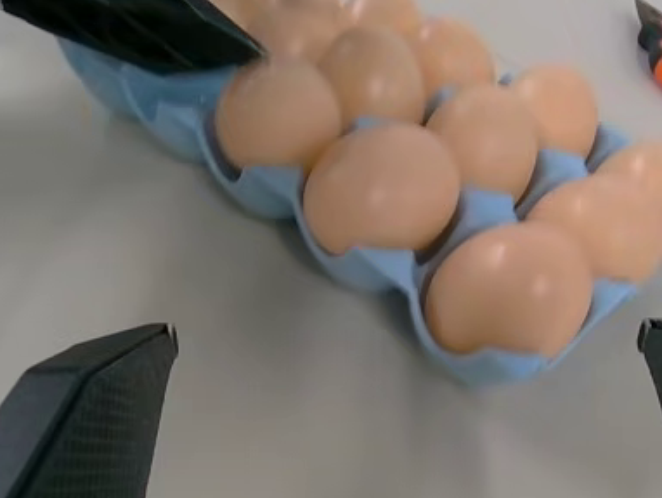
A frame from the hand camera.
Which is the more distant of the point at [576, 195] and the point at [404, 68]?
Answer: The point at [404, 68], I'd say.
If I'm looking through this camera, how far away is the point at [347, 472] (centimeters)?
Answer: Approximately 17.2 centimetres.
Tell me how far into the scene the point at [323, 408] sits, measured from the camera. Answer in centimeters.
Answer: The camera is 18.9 centimetres from the point at [323, 408].
